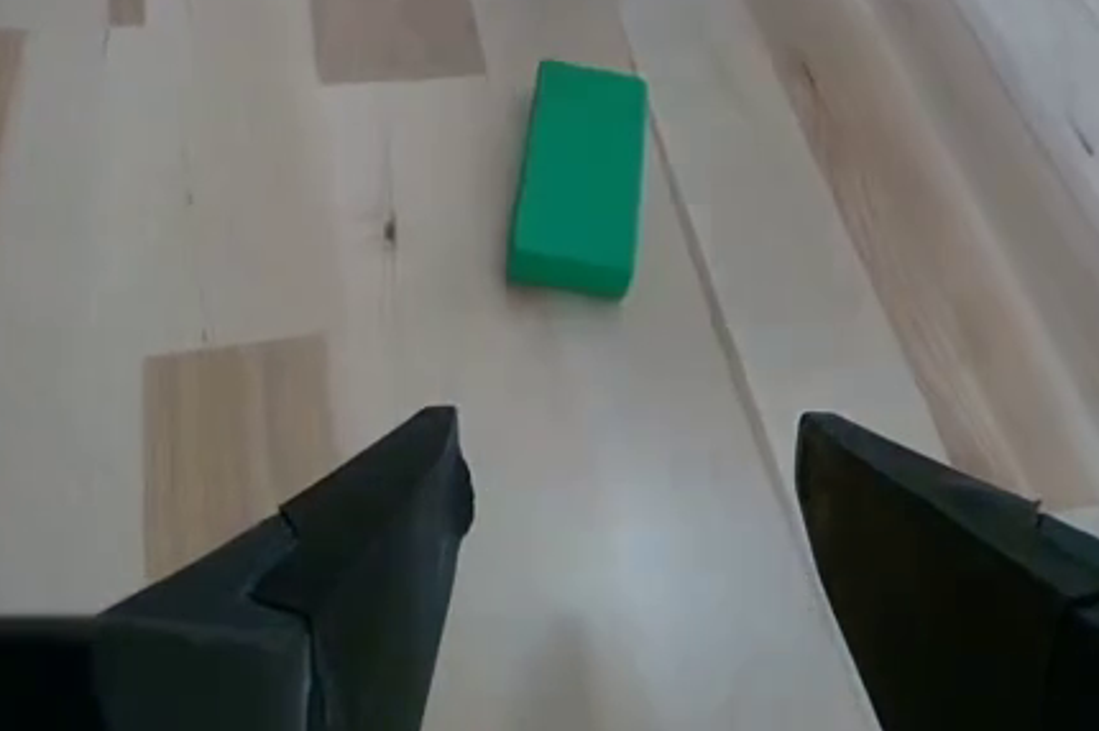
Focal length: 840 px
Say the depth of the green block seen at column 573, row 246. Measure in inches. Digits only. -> 7.6
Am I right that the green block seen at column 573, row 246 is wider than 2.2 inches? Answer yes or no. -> no
